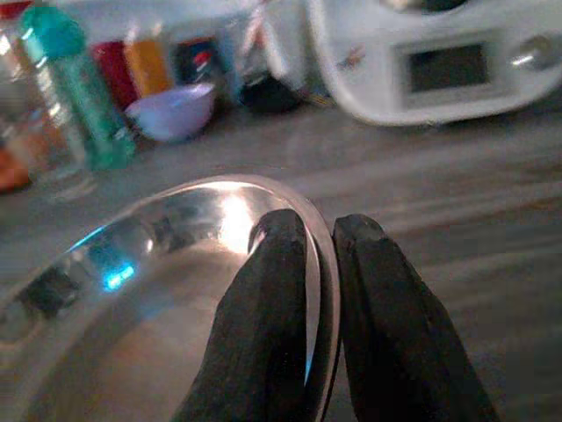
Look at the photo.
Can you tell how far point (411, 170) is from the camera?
The camera sees point (411, 170) at a depth of 31.1 cm.
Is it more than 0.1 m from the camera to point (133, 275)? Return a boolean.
True
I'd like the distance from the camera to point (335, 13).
In camera coordinates, point (335, 13) has a depth of 41.6 cm.
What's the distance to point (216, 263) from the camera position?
Looking through the camera, point (216, 263) is about 17.4 cm away.
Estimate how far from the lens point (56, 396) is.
Looking through the camera, point (56, 396) is about 14.7 cm away.
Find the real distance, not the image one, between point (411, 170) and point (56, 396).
The distance separating point (411, 170) and point (56, 396) is roughly 28.7 cm.
